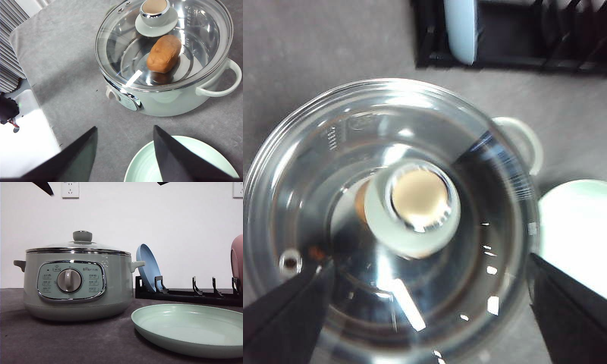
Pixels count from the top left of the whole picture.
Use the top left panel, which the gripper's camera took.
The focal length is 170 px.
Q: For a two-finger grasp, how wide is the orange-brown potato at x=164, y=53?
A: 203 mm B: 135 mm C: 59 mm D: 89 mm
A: C
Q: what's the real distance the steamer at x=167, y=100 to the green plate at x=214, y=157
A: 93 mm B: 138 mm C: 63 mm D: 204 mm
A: B
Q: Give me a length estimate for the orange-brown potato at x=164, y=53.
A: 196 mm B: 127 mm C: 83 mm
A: C
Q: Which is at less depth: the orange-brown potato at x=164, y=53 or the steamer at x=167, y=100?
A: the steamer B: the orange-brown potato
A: A
